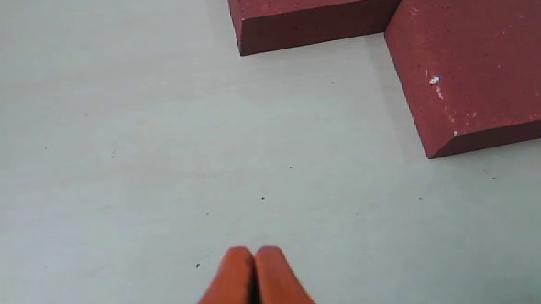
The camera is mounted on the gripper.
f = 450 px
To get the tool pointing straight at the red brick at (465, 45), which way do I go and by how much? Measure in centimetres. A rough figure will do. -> 16 right, 3 up
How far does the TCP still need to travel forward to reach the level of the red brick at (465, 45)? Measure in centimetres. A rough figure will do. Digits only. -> 25
